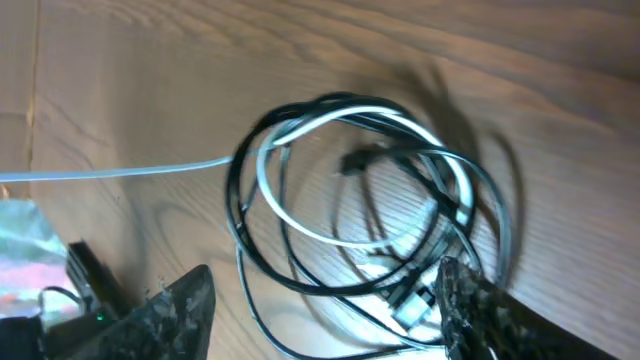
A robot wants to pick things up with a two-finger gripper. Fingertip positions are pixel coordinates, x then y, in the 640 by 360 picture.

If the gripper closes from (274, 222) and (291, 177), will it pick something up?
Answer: No

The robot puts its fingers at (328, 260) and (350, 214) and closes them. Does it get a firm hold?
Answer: Yes

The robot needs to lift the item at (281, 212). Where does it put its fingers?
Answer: [[324, 247], [339, 221]]

